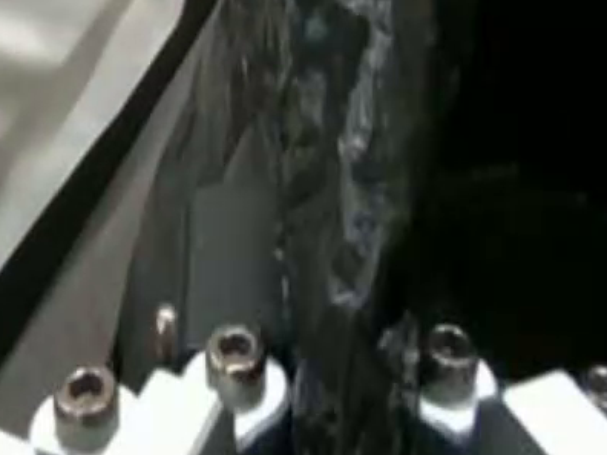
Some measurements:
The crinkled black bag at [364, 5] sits 9.9 cm from the camera.
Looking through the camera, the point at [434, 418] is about 10.2 cm away.
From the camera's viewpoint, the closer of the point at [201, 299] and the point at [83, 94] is the point at [201, 299].
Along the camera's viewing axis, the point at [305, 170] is 10.1 cm out.
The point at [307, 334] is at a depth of 9.9 cm.
